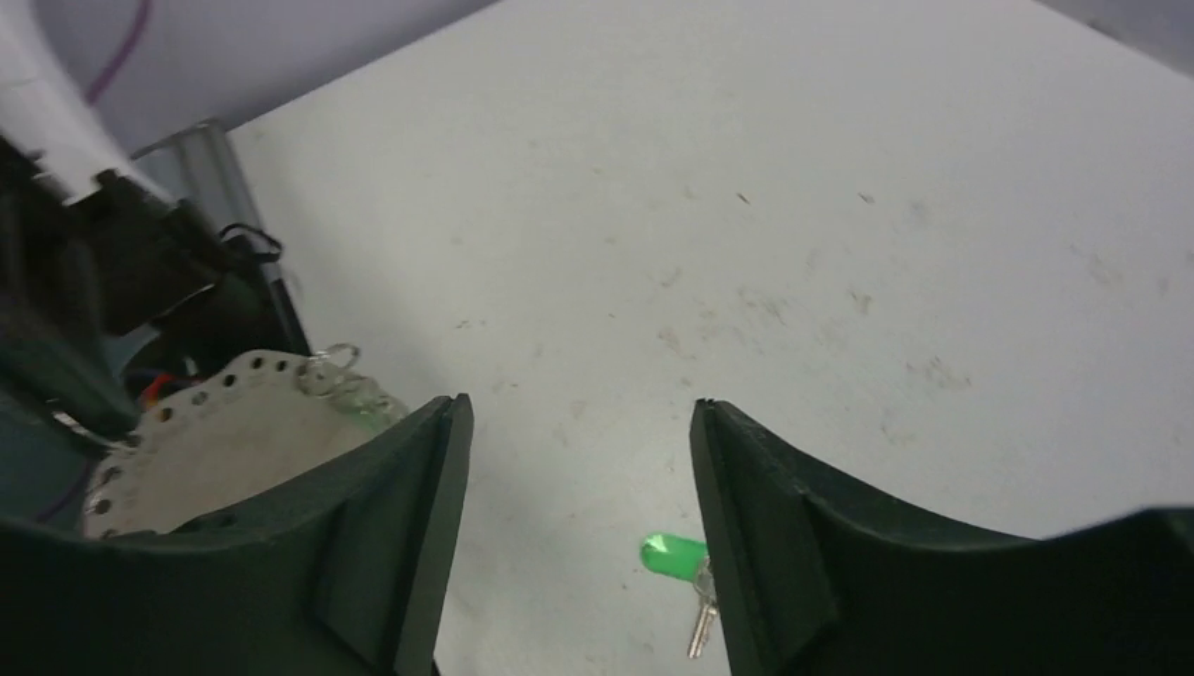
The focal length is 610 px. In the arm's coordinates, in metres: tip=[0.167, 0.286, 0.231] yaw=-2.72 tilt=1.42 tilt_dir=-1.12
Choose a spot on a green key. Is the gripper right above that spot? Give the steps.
Green key: at (669, 552)
Going straight down, the gripper lands at: (648, 579)
Gap right in the image ≈ 0.013 m
Gap up in the image ≈ 0.014 m
Image right, in the arm's axes = (cos(yaw), sin(yaw)) = (cos(-2.72), sin(-2.72)) = (-0.912, -0.409)
Image up, in the arm's axes = (-sin(yaw), cos(yaw)) = (0.409, -0.912)
Move = gap right * image right + gap up * image up = 0.013 * (-0.912, -0.409) + 0.014 * (0.409, -0.912) = (-0.006, -0.018) m
New position = tip + move = (0.167, 0.286) + (-0.006, -0.018) = (0.161, 0.268) m
Length of the move = sqrt((-0.006)^2 + (-0.018)^2) = 0.019 m
Lined up (within 0.02 m)? 0.019 < 0.02, so yes
